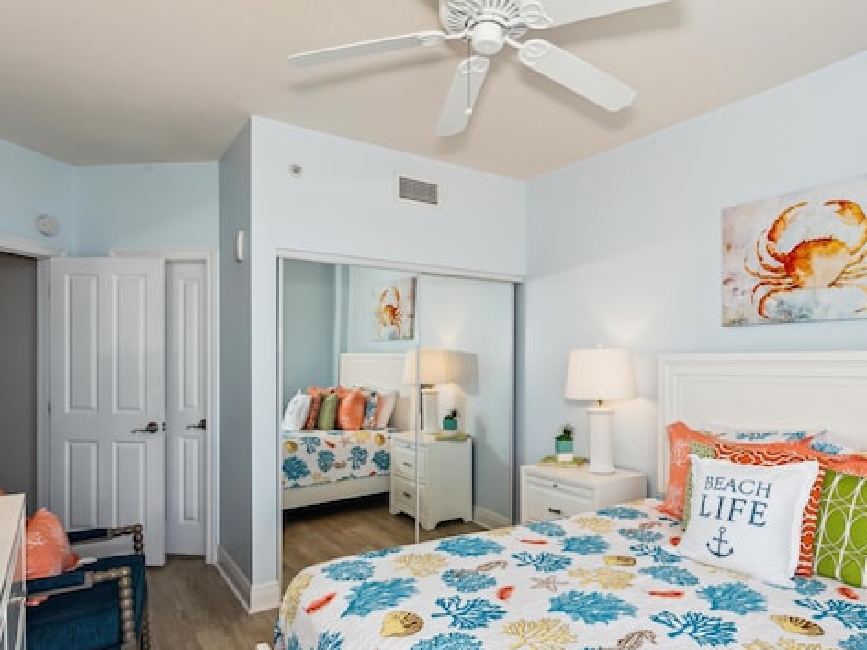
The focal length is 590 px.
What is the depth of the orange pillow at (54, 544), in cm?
216.2
